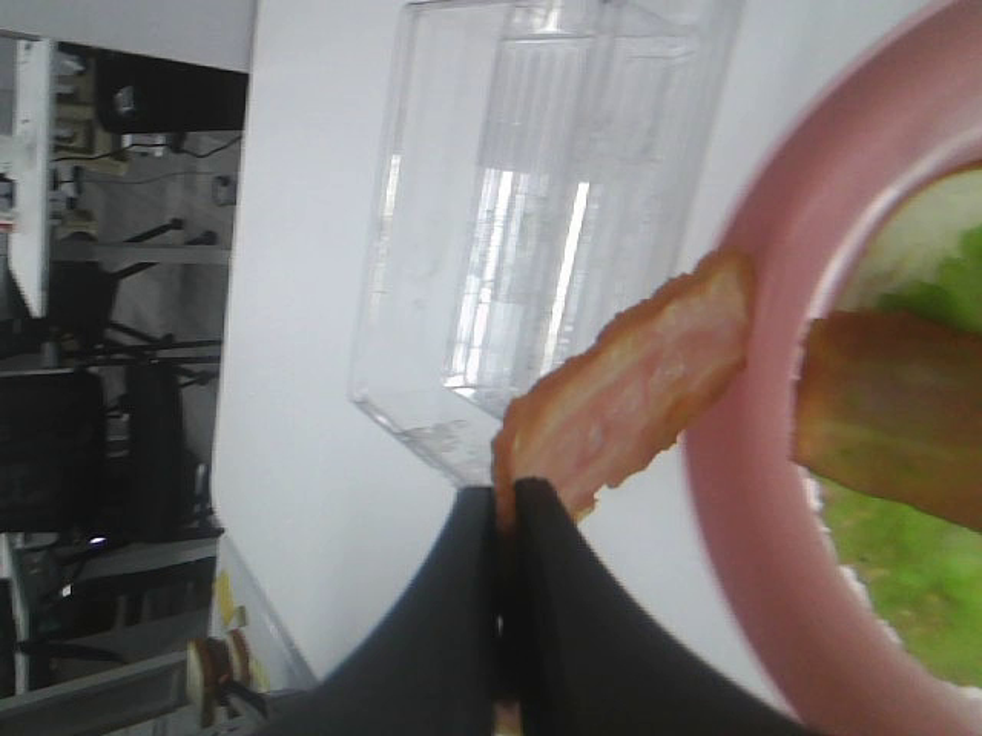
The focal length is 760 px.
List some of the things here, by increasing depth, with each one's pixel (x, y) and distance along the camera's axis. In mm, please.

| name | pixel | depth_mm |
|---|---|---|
| green lettuce | [953, 298] | 176 |
| green lettuce | [921, 572] | 182 |
| pink bowl | [907, 115] | 196 |
| clear plastic container | [542, 163] | 332 |

